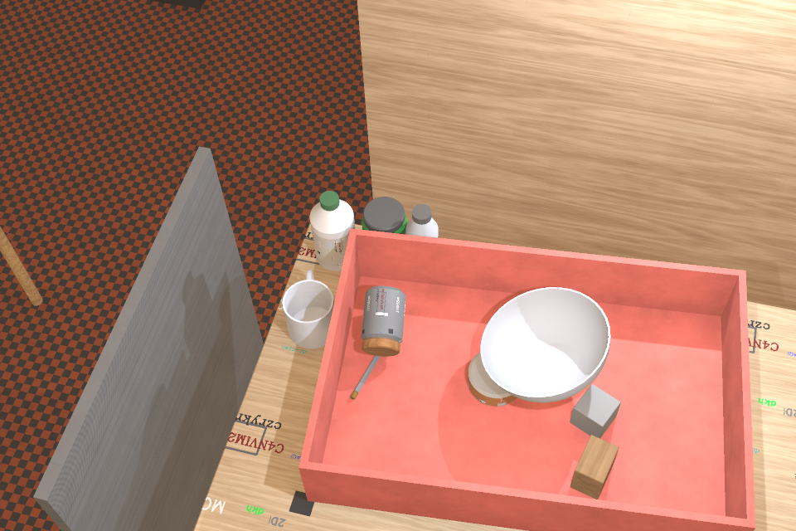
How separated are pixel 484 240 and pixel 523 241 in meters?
0.090

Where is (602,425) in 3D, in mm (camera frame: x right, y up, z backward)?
(293, -229, -1509)

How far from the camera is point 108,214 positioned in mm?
2822

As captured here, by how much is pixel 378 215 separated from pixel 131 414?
49.2 centimetres

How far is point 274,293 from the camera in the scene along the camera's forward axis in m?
2.667

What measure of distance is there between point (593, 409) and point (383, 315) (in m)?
0.339

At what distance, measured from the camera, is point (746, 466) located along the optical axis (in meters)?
1.397

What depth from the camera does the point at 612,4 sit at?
1.712 m

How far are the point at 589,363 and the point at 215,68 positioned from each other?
1916mm

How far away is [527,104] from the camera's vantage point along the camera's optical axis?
1.955 m

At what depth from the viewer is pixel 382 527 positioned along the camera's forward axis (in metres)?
1.489

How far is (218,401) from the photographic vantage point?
80.45 inches

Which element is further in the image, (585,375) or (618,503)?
(585,375)

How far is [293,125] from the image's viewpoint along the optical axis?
2979mm

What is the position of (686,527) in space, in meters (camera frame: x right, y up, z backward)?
(0.379, -0.344, -1.383)

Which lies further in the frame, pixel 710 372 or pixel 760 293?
pixel 760 293
